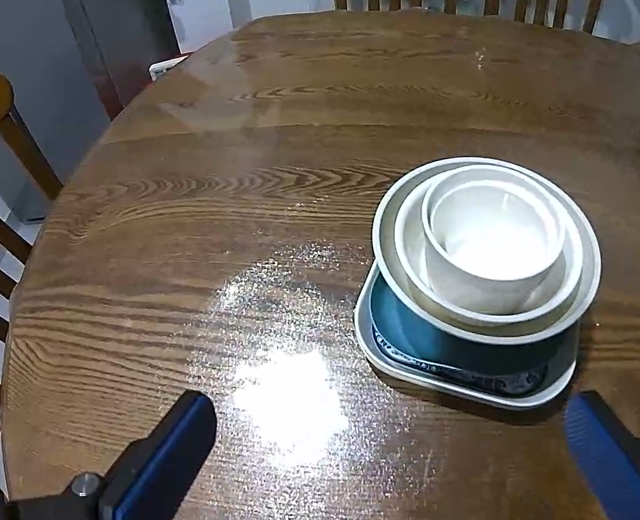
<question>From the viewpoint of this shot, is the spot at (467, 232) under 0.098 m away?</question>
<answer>nope</answer>
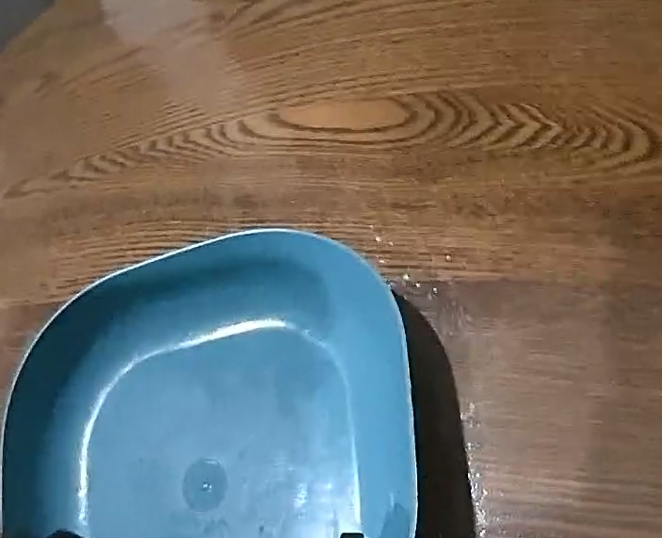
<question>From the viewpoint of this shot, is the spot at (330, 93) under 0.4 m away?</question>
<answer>yep</answer>
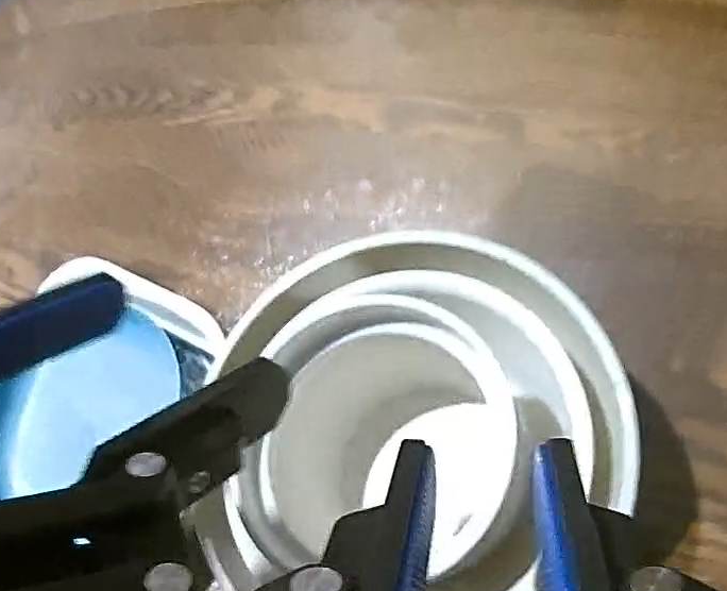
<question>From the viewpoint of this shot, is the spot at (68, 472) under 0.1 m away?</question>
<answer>nope</answer>
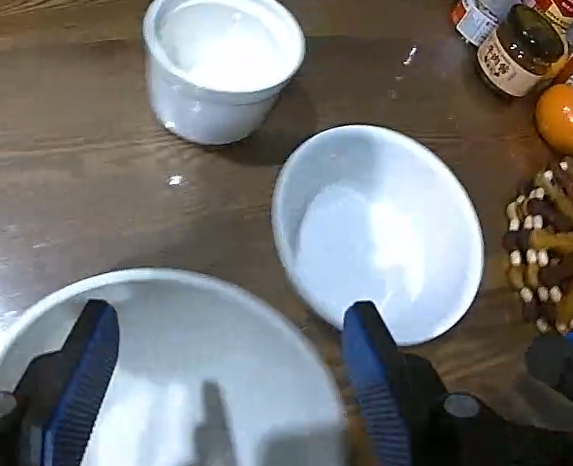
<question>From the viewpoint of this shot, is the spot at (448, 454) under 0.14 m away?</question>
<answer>yep</answer>
